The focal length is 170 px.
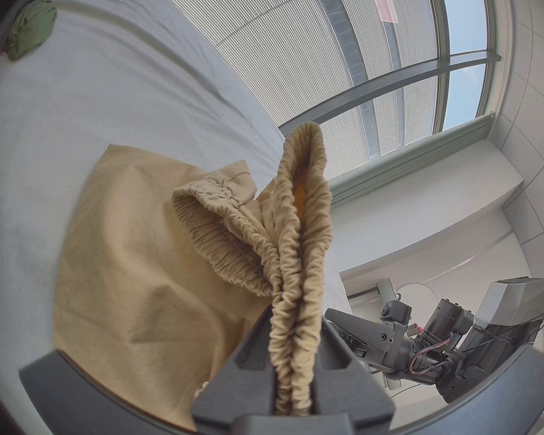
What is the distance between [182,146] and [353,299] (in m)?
2.528

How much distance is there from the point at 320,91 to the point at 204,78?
104.1cm

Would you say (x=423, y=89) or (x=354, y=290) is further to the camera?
(x=354, y=290)

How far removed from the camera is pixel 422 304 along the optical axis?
1568mm

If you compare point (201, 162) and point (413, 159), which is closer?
point (201, 162)

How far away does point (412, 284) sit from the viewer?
1.725m

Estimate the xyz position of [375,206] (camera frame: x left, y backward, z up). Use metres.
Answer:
(-1.190, -1.742, 0.124)

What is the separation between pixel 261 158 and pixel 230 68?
24.80 inches

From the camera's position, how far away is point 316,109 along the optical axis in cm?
117.3

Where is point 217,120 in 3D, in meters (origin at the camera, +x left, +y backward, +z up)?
(0.143, -0.395, 0.249)

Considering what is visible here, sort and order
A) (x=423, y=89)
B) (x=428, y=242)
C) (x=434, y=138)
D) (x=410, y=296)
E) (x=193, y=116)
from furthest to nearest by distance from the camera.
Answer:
(x=410, y=296)
(x=428, y=242)
(x=434, y=138)
(x=423, y=89)
(x=193, y=116)

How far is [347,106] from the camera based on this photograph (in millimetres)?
1062

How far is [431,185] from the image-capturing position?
1439 mm

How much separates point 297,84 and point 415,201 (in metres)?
1.710

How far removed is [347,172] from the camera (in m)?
1.635

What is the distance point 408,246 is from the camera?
1453mm

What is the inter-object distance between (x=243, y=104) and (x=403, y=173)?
188.5cm

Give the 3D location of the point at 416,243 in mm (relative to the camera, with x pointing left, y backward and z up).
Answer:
(-1525, -1419, -286)

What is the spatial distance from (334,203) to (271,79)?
4.657 feet

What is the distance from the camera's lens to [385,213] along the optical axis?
1.663 meters

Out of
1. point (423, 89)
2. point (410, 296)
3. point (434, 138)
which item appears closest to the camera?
point (423, 89)

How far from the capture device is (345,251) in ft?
5.896

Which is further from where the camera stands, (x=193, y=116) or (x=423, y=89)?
(x=423, y=89)
